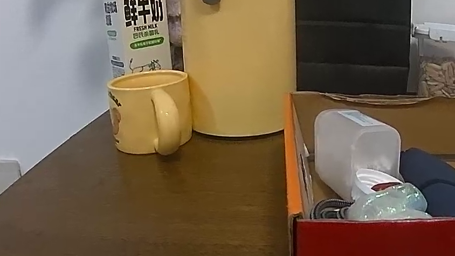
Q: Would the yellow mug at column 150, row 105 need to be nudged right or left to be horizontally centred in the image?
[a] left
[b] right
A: b
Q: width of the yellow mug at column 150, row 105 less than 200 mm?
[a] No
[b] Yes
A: b
